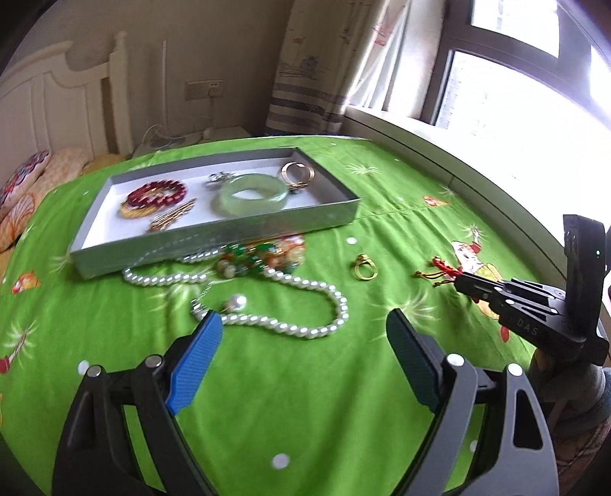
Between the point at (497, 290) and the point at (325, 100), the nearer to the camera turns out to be the point at (497, 290).
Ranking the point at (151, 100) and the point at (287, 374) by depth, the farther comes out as the point at (151, 100).
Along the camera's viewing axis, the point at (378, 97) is 66.6 cm out.
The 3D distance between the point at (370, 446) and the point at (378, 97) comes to 89.5 cm.
